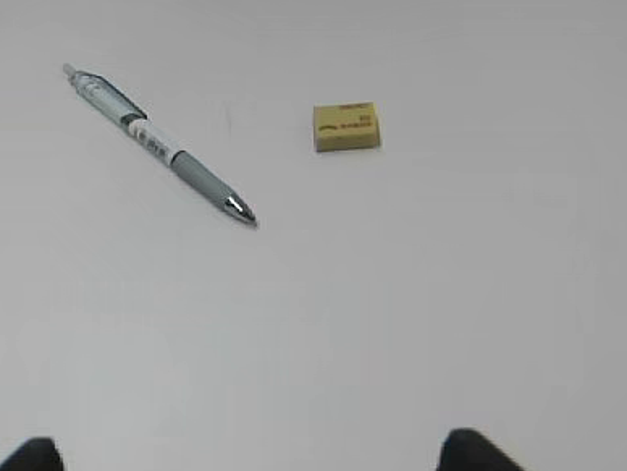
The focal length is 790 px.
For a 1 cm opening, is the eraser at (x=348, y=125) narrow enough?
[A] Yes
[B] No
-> B
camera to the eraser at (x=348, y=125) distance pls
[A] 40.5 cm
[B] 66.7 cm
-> A
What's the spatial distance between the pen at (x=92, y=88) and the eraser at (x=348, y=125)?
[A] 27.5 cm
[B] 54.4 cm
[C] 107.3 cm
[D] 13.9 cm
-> D
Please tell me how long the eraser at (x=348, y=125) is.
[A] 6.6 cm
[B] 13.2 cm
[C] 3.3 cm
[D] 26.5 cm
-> C
